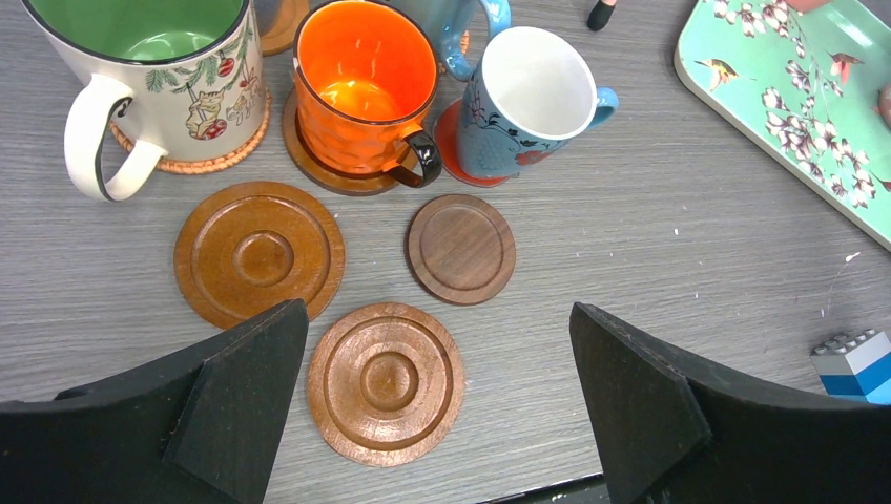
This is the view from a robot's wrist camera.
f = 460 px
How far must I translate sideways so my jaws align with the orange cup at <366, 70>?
5cm left.
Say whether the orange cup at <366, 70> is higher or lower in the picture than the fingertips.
Higher.
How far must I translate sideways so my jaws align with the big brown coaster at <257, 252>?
13cm left.
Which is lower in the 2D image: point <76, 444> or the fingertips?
Point <76, 444>.
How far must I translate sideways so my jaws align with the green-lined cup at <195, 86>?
13cm left.
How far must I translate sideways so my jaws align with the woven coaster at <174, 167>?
18cm left.
